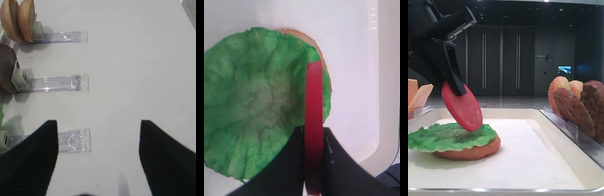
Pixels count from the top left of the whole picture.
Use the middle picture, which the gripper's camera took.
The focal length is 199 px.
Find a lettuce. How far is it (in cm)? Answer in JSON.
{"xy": [245, 110], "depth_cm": 14.9}
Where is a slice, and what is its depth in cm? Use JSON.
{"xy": [314, 102], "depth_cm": 9.4}
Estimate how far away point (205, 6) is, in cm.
13.4
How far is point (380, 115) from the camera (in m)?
0.254
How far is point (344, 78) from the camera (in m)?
0.209
